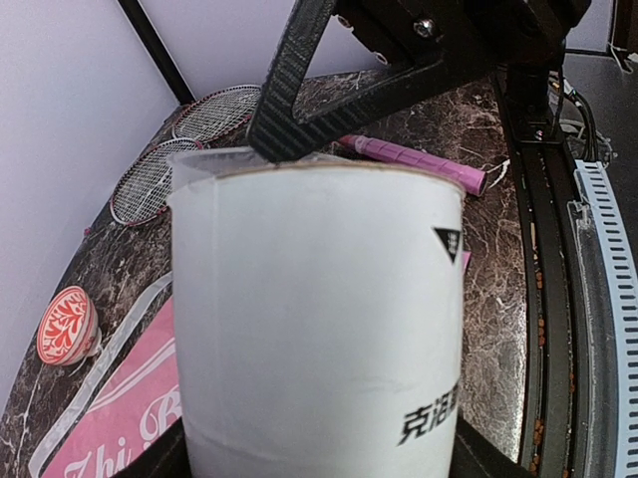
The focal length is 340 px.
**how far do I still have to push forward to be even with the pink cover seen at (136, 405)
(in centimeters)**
14.6cm

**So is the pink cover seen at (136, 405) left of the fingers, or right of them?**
left

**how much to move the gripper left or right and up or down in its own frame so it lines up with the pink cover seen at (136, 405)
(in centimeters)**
19.3cm to the left, 20.3cm down

